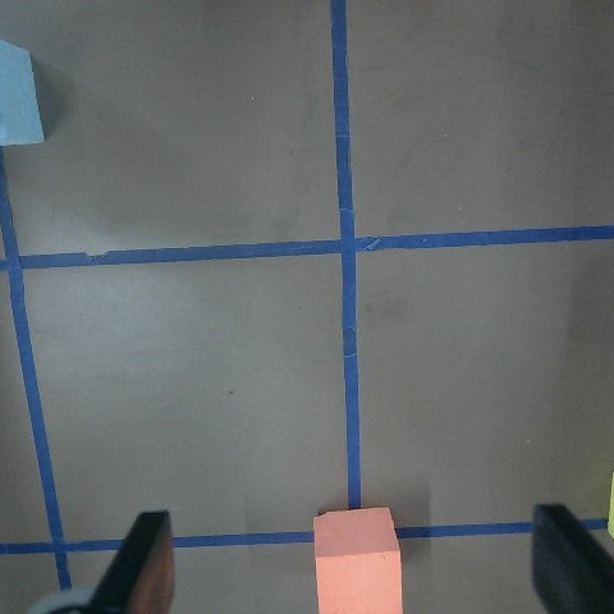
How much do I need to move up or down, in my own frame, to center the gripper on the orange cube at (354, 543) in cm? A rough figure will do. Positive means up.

-15

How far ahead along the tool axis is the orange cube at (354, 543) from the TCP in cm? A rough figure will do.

27

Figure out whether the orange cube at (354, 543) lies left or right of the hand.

right

